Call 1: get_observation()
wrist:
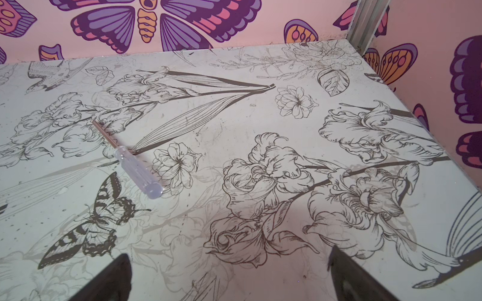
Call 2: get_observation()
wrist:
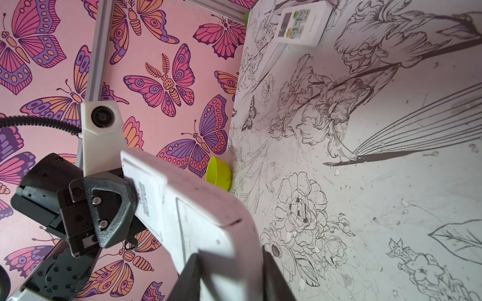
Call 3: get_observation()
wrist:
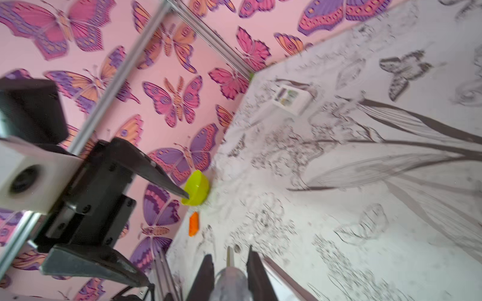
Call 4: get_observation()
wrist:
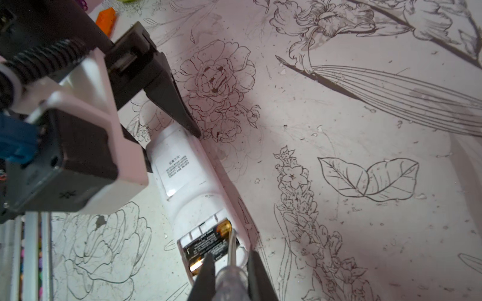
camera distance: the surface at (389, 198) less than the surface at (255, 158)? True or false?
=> True
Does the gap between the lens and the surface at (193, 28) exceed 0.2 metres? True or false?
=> True
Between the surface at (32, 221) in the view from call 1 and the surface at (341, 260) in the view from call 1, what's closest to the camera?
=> The surface at (341, 260) in the view from call 1
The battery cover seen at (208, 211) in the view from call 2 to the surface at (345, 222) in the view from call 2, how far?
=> Approx. 0.197 metres
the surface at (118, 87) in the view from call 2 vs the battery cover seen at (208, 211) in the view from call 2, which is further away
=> The surface at (118, 87) in the view from call 2
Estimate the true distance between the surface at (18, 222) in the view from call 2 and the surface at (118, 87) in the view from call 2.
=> Approx. 0.425 metres
